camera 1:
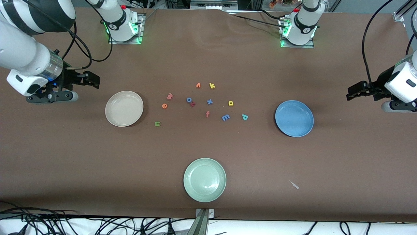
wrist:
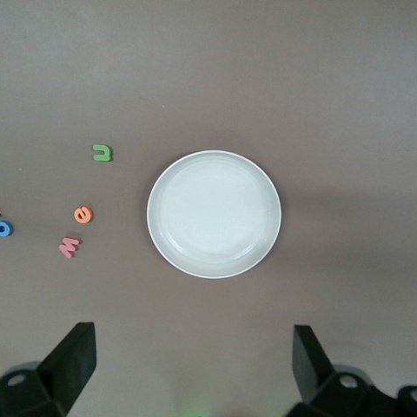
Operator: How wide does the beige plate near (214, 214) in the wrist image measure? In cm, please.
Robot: 20.0
